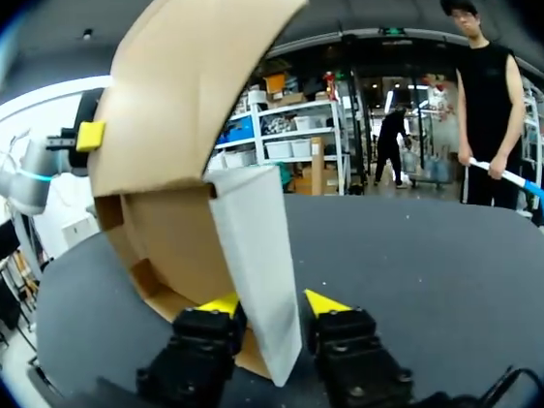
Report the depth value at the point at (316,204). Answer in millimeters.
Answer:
~487 millimeters
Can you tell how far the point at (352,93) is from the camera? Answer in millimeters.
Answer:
~2305 millimeters
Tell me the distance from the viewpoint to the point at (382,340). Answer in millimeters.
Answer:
~119 millimeters
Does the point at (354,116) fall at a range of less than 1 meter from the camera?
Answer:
no
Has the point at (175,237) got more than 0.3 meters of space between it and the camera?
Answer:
no
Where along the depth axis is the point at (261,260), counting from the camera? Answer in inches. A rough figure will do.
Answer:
~3 inches
